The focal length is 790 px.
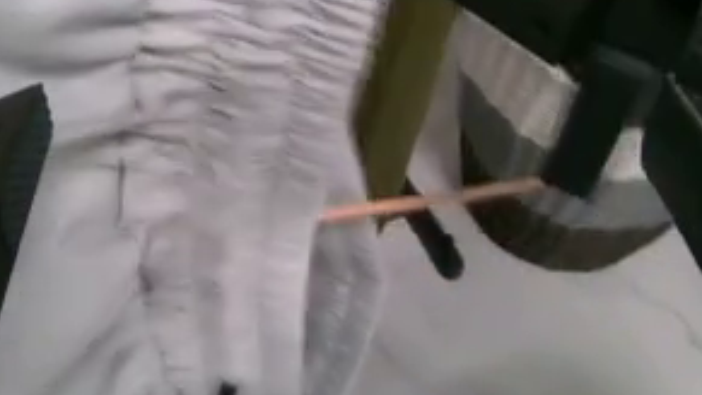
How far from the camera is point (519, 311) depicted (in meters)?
1.31

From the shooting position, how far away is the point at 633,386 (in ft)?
4.20

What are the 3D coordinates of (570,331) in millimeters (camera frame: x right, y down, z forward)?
(348, 212, 1307)

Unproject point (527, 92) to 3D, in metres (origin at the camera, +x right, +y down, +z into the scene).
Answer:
(0.222, -0.134, 1.008)

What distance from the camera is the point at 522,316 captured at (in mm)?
1306

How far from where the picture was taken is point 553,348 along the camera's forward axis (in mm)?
1290

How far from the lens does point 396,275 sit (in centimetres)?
130.0

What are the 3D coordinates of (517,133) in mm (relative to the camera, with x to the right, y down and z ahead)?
(222, -87, 1073)

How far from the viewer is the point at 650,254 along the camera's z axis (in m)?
1.39

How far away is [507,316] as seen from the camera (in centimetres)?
130.2

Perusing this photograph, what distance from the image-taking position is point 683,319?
4.409 feet

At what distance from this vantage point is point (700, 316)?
1.35m
